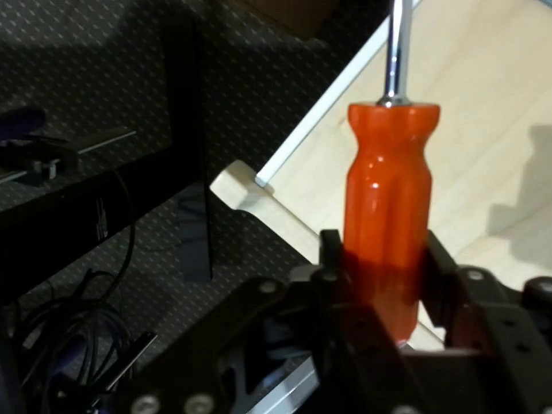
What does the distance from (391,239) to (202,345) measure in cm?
7.5

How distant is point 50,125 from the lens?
1106 millimetres

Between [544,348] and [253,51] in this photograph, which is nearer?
[544,348]

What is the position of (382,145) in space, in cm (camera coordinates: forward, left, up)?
(13.9, -3.6, 2.1)

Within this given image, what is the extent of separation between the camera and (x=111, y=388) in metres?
0.501

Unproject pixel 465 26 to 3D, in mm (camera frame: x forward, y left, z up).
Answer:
(242, -112, 106)

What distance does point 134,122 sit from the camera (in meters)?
1.063

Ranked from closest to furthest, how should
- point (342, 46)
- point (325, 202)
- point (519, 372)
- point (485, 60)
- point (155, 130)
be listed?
point (519, 372) < point (485, 60) < point (325, 202) < point (342, 46) < point (155, 130)

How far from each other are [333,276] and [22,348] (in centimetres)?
43.8

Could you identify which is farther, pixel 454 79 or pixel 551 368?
pixel 454 79

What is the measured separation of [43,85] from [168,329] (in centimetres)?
72.2

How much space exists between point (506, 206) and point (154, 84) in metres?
0.915

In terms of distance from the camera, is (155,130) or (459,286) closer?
(459,286)

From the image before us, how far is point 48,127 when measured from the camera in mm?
1109

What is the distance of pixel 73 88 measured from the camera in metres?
1.067

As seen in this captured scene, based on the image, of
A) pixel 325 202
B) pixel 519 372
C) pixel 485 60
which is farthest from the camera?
pixel 325 202

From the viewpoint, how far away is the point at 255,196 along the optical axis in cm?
29.0

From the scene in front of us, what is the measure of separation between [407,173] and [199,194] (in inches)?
36.18

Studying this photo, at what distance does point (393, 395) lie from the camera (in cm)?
7.1

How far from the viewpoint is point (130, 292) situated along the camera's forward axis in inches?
48.58

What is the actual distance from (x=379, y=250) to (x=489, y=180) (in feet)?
0.545

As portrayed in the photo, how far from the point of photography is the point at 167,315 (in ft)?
4.022

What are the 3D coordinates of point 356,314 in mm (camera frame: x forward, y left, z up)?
(98, -19, -25)
